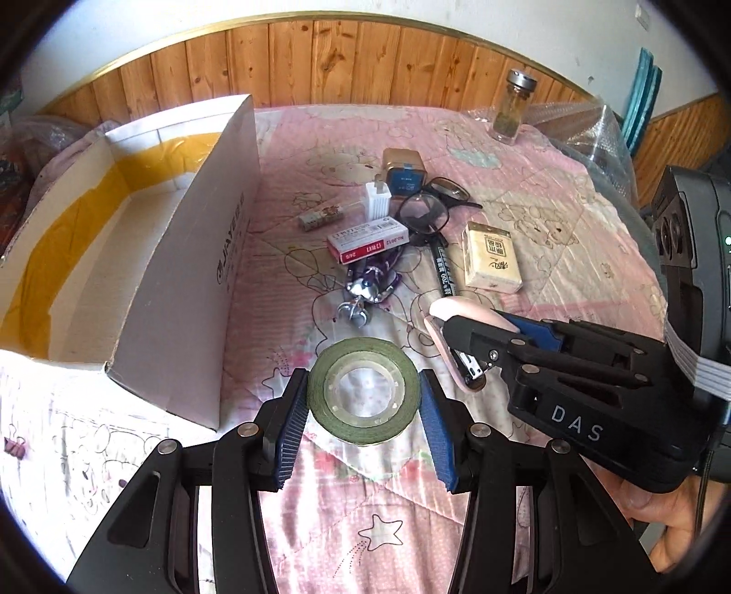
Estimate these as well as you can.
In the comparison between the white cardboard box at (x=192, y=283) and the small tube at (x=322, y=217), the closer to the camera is the white cardboard box.
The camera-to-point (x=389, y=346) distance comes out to twelve centimetres.
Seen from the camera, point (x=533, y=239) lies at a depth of thirty-two centimetres.
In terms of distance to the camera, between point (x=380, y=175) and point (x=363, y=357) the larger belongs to point (x=380, y=175).
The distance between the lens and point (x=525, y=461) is six centimetres.
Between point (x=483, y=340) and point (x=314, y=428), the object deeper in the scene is point (x=314, y=428).
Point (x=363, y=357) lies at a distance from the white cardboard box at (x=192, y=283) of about eleven centimetres.
